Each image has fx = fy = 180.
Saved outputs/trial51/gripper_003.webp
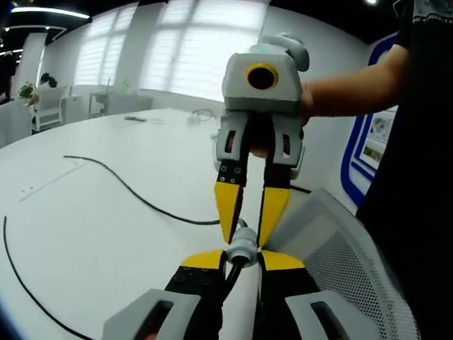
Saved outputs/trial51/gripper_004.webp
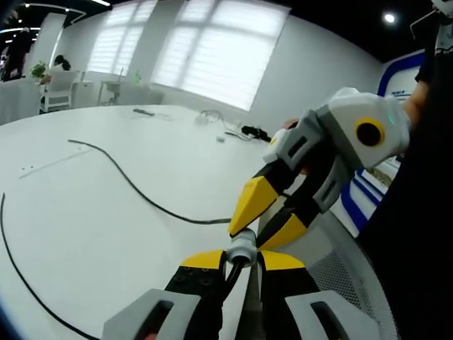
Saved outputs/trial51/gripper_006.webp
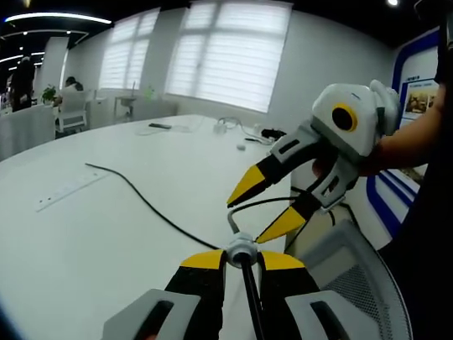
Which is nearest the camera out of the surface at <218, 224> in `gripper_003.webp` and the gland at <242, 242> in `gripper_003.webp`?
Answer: gland at <242, 242> in `gripper_003.webp`
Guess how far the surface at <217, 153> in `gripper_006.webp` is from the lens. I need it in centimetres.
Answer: 91.9
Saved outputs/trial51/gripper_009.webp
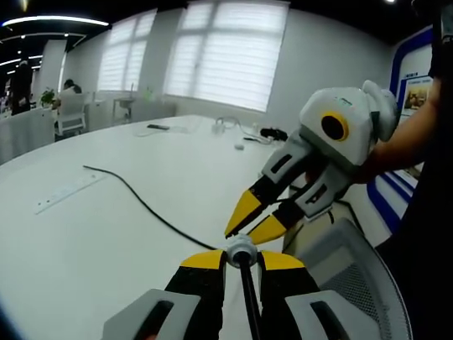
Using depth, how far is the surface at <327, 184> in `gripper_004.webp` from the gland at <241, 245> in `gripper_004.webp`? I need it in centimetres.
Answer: 9.9
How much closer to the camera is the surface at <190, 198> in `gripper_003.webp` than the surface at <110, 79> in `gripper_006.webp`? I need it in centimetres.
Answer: 281.9
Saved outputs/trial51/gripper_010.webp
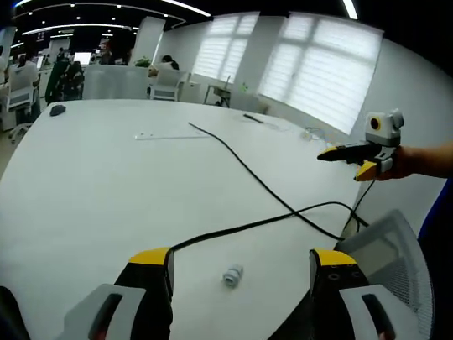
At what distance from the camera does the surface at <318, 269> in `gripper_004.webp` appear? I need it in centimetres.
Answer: 22.1
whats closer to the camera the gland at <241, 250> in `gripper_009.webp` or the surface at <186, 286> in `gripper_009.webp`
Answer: surface at <186, 286> in `gripper_009.webp`
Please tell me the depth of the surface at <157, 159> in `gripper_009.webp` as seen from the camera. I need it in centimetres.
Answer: 71.3
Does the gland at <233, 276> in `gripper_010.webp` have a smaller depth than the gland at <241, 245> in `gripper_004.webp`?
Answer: Nope
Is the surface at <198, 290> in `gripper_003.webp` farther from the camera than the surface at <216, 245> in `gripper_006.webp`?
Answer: Nope
